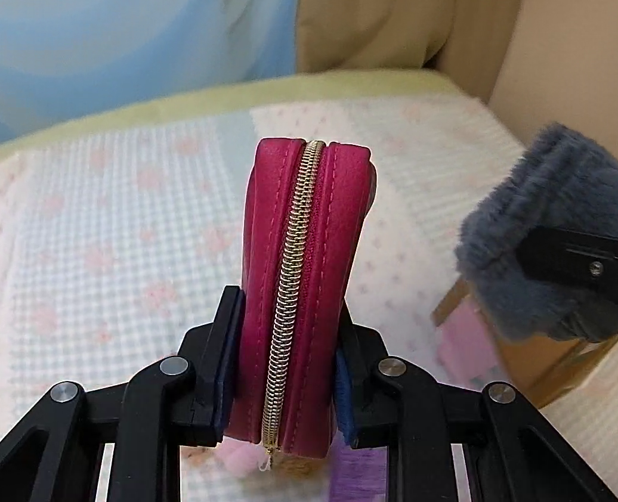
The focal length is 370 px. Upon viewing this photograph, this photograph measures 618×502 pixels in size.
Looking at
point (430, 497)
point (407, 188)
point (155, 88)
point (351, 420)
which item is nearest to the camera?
point (430, 497)

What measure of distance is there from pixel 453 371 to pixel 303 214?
382 mm

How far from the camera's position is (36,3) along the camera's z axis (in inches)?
19.69

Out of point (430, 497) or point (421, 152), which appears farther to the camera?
point (421, 152)

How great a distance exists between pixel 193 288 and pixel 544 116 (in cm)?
86.2

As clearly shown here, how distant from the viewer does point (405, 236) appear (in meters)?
0.515

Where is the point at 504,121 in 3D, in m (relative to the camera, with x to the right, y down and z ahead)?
(0.542, -0.336, 0.856)

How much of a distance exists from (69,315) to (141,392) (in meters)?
0.417

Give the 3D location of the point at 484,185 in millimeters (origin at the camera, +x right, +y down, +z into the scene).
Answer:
(313, -109, 594)

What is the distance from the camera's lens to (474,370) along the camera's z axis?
0.361 meters

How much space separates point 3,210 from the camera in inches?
17.96

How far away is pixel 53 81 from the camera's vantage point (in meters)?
0.665

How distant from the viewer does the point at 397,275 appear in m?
0.480

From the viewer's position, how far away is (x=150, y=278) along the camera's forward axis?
1.432 ft

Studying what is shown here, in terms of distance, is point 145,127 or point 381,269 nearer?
point 381,269

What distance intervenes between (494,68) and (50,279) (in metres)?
1.071

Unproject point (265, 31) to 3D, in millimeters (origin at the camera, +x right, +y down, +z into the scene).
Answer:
(-106, -553, 809)

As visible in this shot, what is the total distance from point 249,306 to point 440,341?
37.9 cm

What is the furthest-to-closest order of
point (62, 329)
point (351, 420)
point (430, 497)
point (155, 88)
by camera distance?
point (155, 88) > point (62, 329) > point (351, 420) > point (430, 497)

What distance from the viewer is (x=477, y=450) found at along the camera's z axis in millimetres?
70

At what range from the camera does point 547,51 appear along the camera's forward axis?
64.4 cm

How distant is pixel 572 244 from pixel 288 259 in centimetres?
9.6

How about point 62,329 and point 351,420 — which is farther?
point 62,329
